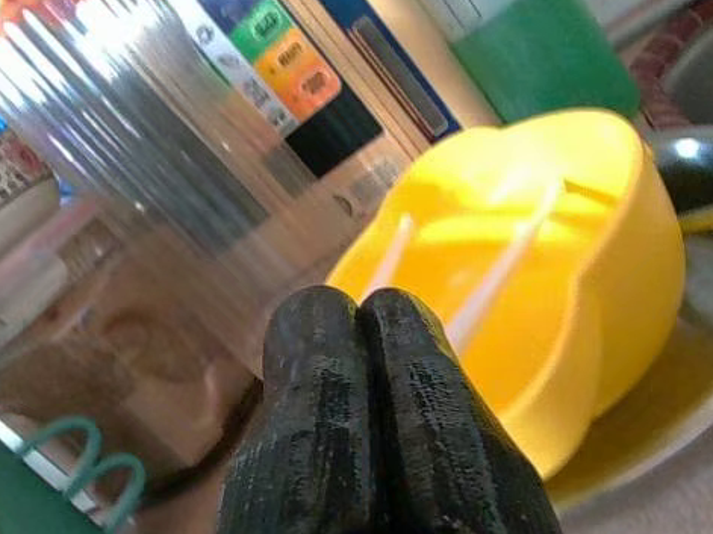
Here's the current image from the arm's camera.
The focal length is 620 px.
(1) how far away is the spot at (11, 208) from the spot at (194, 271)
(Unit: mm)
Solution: 93 millimetres.
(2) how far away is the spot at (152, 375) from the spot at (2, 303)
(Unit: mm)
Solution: 76 millimetres.
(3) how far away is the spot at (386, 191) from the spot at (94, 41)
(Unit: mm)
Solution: 167 millimetres.
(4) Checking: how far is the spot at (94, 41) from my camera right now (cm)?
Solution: 25.4 centimetres.
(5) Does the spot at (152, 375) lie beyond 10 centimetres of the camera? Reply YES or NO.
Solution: YES.
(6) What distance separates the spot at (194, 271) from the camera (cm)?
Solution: 28.5 centimetres.
